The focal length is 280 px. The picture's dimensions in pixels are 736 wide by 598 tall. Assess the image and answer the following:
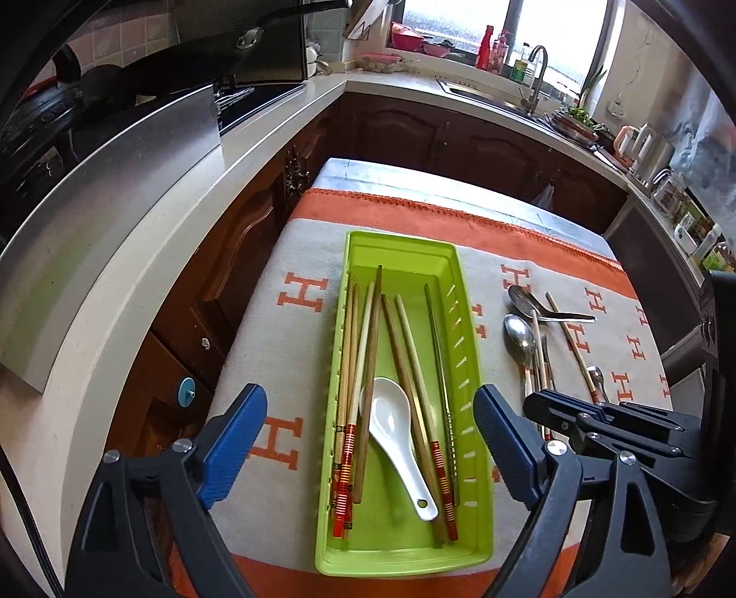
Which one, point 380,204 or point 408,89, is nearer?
point 380,204

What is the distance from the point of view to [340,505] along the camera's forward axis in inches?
6.51

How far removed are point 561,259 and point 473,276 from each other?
0.210 meters

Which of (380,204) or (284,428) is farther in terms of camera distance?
(380,204)

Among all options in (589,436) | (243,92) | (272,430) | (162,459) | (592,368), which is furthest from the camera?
(243,92)

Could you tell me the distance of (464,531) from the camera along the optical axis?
0.526 ft

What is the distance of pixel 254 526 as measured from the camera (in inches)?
6.19

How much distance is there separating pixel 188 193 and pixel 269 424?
230mm

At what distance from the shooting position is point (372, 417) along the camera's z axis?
8.46 inches

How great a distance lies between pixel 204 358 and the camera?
0.312 metres

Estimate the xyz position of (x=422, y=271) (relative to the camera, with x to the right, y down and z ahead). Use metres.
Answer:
(0.064, -0.047, 0.317)

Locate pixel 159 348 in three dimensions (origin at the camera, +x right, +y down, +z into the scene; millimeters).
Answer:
(-200, 35, 219)

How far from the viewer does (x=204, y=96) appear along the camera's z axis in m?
0.213

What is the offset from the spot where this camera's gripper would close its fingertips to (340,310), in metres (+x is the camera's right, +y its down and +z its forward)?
(-0.020, -0.036, 0.095)

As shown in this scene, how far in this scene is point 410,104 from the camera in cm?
66.1

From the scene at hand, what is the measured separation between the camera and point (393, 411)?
0.722 ft

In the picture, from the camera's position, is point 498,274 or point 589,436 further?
point 498,274

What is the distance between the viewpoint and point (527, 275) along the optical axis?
0.348 metres

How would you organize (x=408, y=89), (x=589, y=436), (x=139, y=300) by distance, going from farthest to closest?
(x=408, y=89)
(x=139, y=300)
(x=589, y=436)

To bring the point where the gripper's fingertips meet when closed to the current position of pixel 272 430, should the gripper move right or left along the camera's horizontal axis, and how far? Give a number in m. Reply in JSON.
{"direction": "left", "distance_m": 0.075}

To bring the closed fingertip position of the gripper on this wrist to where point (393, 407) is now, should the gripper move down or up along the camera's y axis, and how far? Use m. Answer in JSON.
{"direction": "down", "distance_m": 0.043}

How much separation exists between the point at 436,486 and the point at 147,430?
0.916 feet

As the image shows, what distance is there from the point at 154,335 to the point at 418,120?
851 mm

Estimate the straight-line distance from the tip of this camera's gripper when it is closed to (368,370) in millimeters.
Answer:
104

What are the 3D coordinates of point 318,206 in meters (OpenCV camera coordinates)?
(-0.066, -0.149, 0.374)

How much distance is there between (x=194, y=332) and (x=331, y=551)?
0.267m

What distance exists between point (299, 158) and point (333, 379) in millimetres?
489
